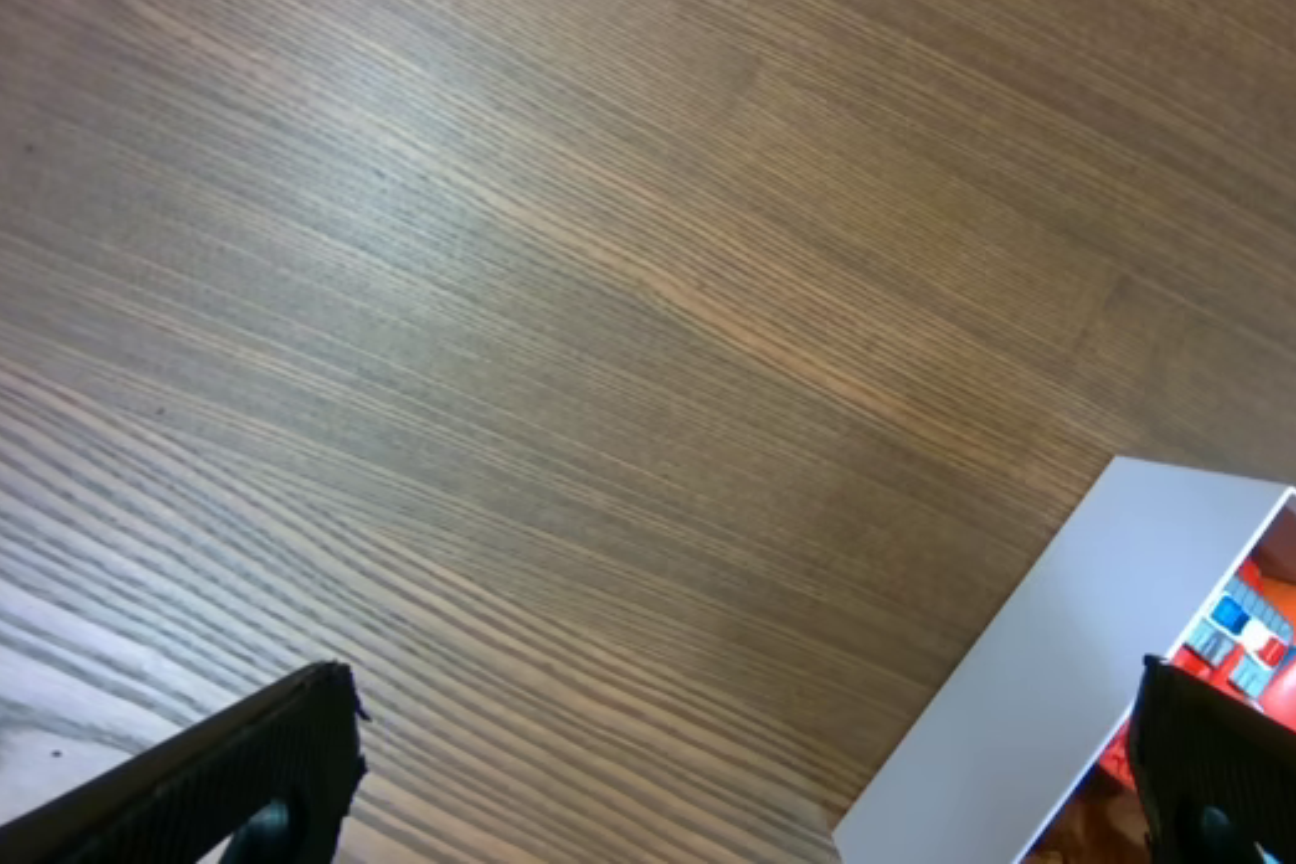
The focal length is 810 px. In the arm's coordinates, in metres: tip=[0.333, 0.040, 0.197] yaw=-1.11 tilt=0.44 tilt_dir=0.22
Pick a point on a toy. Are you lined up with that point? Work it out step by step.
Toy: at (1279, 649)
Where the gripper would land: (682, 491)
Offset right in the image ~ 0.193 m
Offset up in the image ~ -0.046 m
Image right, in the arm's axes = (cos(yaw), sin(yaw)) = (cos(-1.11), sin(-1.11)) = (0.445, -0.896)
Image up, in the arm's axes = (-sin(yaw), cos(yaw)) = (0.896, 0.445)
Move = offset right * image right + offset up * image up = 0.193 * (0.445, -0.896) + (-0.046) * (0.896, 0.445) = (0.045, -0.193) m
New position = tip + move = (0.333, 0.040) + (0.045, -0.193) = (0.378, -0.153) m
Distance to move = sqrt(0.045**2 + (-0.193)**2) = 0.198 m
Lined up (within 0.02 m)? 0.198 >= 0.02, so no
